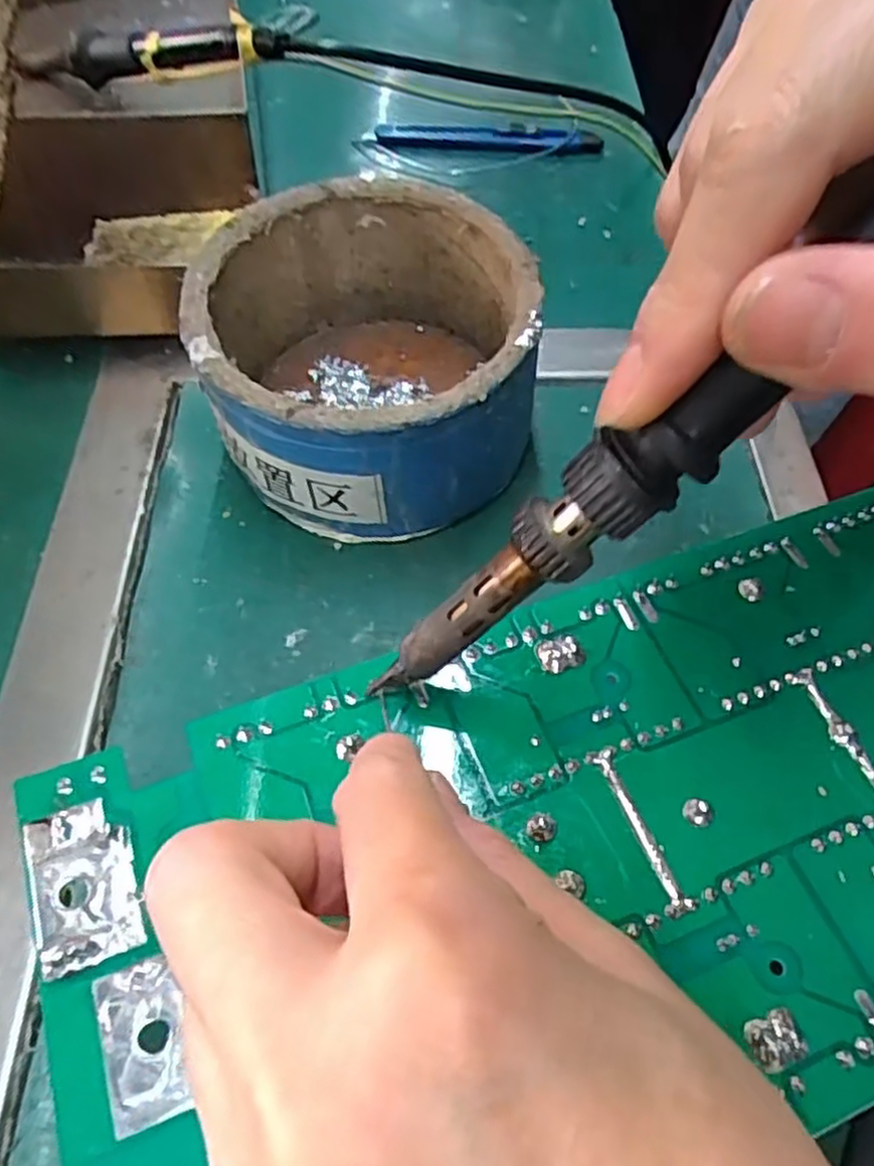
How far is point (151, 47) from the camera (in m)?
0.357
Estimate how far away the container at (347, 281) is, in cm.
28.2
